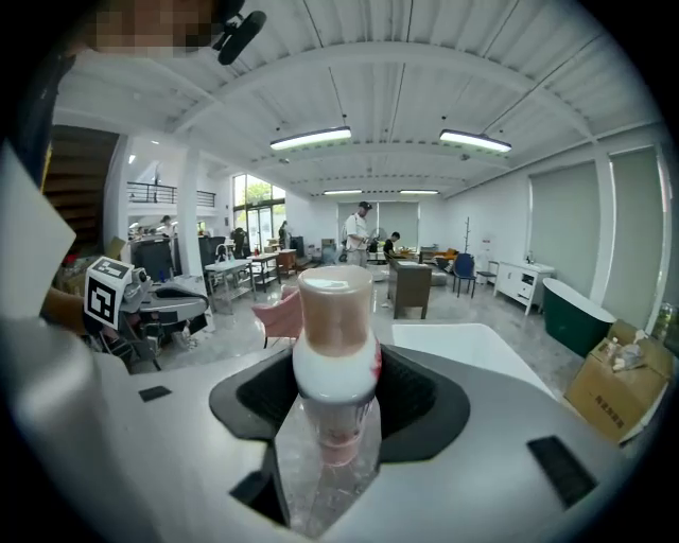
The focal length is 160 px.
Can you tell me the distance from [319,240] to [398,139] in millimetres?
4497

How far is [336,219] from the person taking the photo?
6133 mm

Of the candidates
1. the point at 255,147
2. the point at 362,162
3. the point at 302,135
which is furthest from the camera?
the point at 362,162

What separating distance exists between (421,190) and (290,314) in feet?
18.98

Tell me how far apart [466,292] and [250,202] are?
7.52 meters

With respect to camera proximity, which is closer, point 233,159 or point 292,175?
point 233,159

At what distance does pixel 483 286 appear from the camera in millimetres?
3389

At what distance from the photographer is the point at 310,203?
6.06m

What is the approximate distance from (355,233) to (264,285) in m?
2.40

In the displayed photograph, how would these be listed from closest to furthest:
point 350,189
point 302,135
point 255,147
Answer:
point 302,135
point 255,147
point 350,189

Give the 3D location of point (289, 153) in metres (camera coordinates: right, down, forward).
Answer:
(-1.107, -2.627, 3.069)

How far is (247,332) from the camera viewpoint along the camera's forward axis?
205.9cm

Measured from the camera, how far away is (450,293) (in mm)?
3268

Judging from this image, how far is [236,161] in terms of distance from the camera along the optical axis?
9.114ft

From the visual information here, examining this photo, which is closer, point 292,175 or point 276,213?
point 292,175

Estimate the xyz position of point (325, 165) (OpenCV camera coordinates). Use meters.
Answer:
(-0.357, -2.826, 3.916)

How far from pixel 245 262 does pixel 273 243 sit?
10.370 feet

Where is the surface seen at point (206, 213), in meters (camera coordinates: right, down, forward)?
(-5.202, -2.215, 5.095)

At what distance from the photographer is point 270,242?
5786 millimetres

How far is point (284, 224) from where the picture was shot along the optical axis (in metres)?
5.56

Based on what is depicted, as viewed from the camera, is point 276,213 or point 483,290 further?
point 276,213

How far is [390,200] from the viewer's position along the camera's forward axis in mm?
6088

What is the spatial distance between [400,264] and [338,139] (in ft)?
8.77
